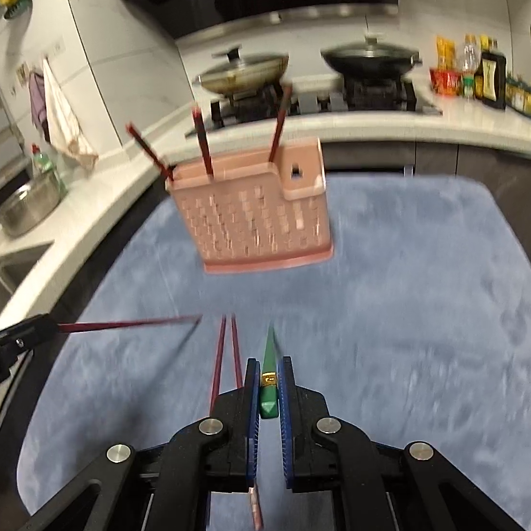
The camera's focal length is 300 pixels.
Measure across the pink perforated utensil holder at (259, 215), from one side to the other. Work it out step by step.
True span ≈ 16.1 cm
Edge pixels: (241, 151), (260, 270)
Span in pixels = √((260 - 241)² + (270 - 151)²) = 121 px
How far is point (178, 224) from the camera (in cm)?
54.1
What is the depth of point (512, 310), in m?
0.27
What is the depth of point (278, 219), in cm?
34.9
